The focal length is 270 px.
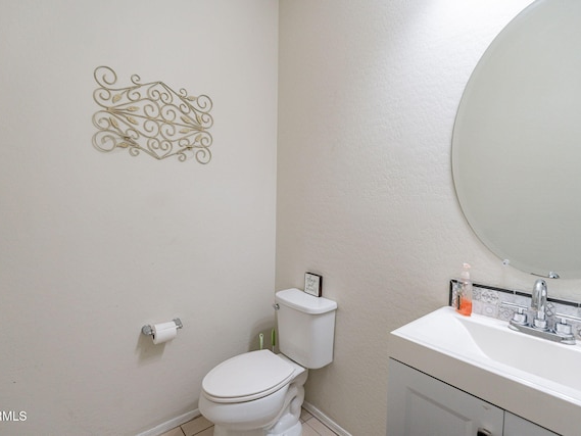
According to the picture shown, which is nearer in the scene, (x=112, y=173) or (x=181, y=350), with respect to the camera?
(x=112, y=173)

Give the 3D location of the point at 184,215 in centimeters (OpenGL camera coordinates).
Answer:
(-64, 1, -159)

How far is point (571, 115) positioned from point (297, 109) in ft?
4.24

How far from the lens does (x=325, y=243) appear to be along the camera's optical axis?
1634mm

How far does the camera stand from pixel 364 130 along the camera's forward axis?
1416 mm

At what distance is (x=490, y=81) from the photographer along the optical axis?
101 cm

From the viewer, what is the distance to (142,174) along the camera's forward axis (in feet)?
4.68

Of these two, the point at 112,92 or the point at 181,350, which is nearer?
the point at 112,92

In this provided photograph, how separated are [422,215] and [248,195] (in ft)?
3.58

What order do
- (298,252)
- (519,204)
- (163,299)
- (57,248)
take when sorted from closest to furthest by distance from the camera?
(519,204) → (57,248) → (163,299) → (298,252)

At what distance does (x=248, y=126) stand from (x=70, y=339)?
1.54 metres

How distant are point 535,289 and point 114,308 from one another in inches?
69.9

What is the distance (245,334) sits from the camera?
1.90 m

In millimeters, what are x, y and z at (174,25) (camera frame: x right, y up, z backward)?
(-653, 1077, -1483)

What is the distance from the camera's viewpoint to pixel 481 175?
3.43 feet

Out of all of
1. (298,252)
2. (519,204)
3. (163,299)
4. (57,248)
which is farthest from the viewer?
(298,252)

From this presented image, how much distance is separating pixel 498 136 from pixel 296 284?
4.34ft

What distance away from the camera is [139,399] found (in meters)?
1.47

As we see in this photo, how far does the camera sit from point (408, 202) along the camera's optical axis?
1.25m

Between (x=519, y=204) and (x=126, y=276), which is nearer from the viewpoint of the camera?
(x=519, y=204)

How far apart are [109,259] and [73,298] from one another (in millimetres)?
229

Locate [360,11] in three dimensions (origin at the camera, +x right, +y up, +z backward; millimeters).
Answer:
(358, 1060, -1406)

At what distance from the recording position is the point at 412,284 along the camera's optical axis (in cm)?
124
